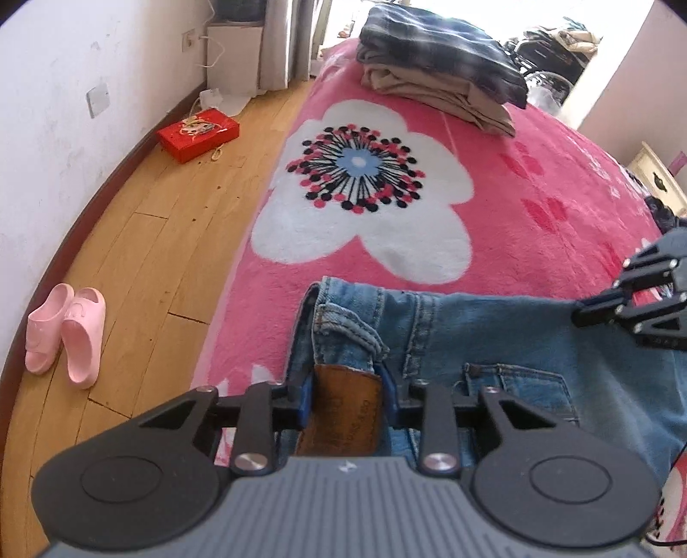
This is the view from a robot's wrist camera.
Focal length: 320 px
Looking at this photo, what's the depth of pixel (248, 364)?
Seen from the camera, pixel (248, 364) lies at a depth of 19.3 cm.
Give the range difference of pixel (530, 80) relative to pixel (92, 218).
The depth of pixel (530, 80) minus the depth of pixel (92, 218) comes out to 72.9 cm.
which of pixel (257, 153) and pixel (364, 122) does the camera see from farther away
Comparing pixel (364, 122) and pixel (257, 153), the more distant object is pixel (257, 153).
